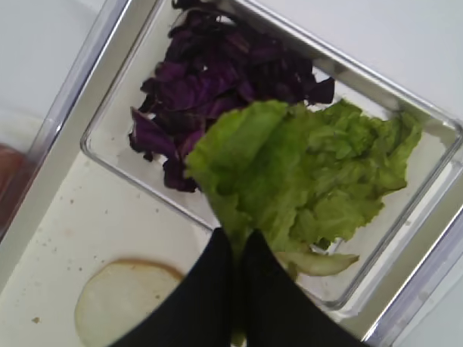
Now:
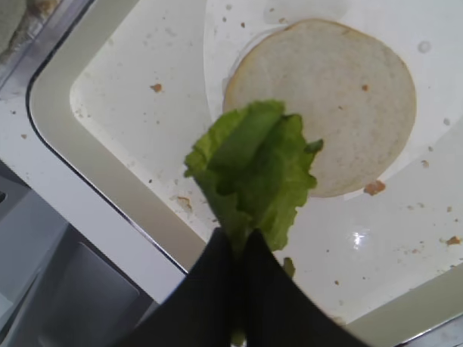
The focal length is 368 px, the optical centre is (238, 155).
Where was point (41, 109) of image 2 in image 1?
out of view
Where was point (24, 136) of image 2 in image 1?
out of view
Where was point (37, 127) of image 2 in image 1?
out of view
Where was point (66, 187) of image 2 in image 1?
out of view
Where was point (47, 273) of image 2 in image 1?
out of view
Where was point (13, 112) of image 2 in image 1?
out of view
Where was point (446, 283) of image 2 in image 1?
out of view
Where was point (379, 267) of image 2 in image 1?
out of view
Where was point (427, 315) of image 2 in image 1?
out of view
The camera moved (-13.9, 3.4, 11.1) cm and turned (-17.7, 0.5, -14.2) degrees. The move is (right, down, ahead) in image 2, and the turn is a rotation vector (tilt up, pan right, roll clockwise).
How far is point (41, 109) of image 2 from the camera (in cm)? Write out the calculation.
Same point in image 1: out of view, so can't triangulate
Estimated depth ~ 21.1 cm
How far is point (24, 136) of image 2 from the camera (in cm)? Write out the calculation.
Same point in image 1: out of view, so can't triangulate
Estimated depth ~ 24.3 cm
